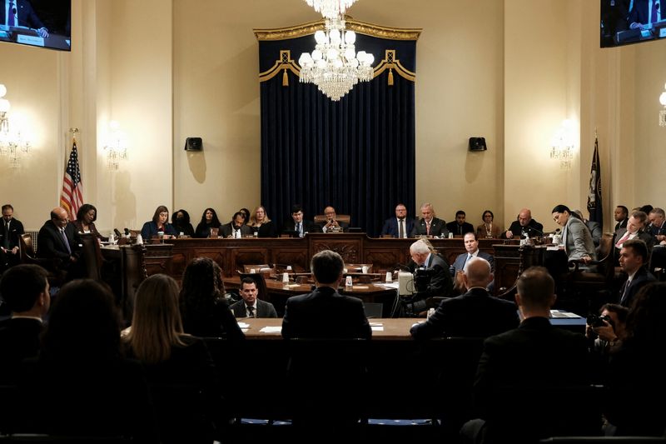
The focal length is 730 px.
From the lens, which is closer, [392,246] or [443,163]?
[392,246]

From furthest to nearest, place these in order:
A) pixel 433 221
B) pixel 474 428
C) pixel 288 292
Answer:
1. pixel 433 221
2. pixel 288 292
3. pixel 474 428

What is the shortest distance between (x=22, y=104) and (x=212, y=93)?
3.62 meters

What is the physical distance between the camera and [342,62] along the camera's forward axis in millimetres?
10609

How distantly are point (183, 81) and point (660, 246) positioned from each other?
379 inches

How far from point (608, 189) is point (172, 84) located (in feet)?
27.6

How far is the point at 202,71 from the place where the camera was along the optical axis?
14.5 metres

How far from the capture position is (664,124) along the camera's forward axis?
10250 millimetres

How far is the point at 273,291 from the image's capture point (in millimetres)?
7977

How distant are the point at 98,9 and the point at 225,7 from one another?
2.47 metres

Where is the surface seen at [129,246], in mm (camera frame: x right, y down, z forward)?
(-2776, 341, 9930)

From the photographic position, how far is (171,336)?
3.30 metres

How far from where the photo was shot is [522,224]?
42.7ft

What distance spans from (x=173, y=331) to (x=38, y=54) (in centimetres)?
1070

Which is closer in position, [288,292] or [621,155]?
[288,292]

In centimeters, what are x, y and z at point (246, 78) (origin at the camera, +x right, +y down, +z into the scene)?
(-174, -286, 1454)

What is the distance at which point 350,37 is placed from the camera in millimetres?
10289

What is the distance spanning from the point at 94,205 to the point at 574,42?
931 centimetres

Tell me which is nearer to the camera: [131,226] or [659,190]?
[659,190]

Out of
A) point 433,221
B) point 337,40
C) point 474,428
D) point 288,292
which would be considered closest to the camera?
point 474,428

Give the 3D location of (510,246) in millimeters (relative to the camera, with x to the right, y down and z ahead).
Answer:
(2332, 317, 9555)

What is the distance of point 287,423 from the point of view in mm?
4801

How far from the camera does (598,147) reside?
1257cm
